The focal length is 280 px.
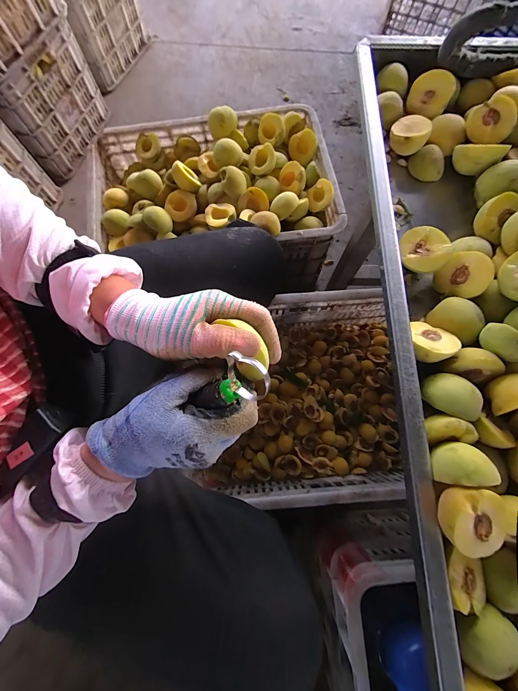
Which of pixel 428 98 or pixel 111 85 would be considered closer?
pixel 428 98

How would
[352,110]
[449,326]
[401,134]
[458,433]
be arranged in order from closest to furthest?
[458,433]
[449,326]
[401,134]
[352,110]

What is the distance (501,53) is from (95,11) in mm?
1166

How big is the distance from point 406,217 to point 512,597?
18.77 inches

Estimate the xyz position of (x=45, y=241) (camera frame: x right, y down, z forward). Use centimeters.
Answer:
(-18.8, -9.2, 24.7)

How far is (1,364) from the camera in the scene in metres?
0.25

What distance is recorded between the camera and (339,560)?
487 millimetres

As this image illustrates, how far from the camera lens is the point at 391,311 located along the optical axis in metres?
0.34

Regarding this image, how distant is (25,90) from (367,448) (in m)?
1.21

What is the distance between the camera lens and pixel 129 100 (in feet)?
3.41

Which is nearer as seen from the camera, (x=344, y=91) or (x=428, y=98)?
(x=428, y=98)

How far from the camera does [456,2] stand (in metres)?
0.93

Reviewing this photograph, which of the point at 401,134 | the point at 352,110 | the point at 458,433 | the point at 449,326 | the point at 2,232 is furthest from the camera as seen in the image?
the point at 352,110

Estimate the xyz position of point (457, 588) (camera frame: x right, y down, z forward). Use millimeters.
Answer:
(193, 236, 271)

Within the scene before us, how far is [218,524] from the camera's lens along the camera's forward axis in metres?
0.30

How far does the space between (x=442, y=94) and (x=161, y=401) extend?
0.61m

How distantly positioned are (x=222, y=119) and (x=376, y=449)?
767 millimetres

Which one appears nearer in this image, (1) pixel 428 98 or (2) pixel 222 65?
(1) pixel 428 98

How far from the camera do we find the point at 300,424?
1.812 feet

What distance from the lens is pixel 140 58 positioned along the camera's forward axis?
1.07 meters

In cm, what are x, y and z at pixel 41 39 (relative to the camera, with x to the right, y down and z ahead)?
(-55.8, -78.5, 71.6)

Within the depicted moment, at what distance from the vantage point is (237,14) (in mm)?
1134

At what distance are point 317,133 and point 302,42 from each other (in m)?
0.90
